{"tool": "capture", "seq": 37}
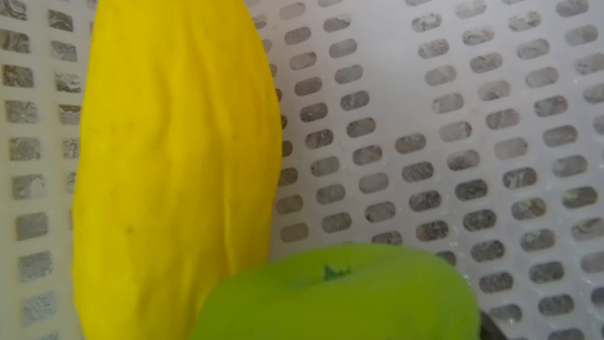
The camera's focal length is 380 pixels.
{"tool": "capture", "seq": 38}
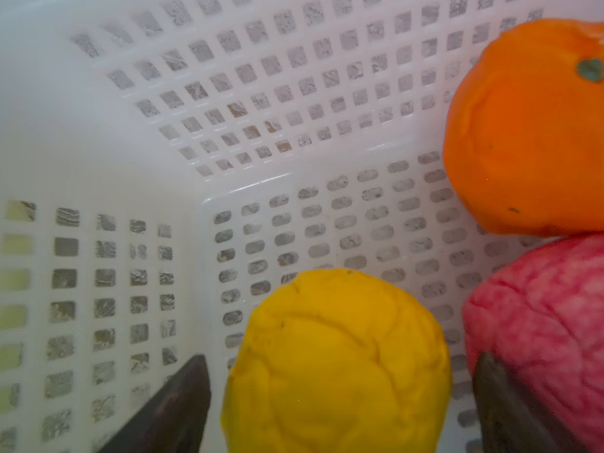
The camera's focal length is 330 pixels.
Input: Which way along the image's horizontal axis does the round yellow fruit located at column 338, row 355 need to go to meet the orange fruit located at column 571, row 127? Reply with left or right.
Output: Right.
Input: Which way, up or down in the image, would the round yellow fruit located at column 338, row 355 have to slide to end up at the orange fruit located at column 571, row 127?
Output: Up.
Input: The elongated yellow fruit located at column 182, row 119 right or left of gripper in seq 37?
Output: Left.
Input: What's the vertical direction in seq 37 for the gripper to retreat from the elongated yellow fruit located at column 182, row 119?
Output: Down.
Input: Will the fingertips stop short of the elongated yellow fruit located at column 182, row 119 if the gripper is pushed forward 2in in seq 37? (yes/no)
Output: No.
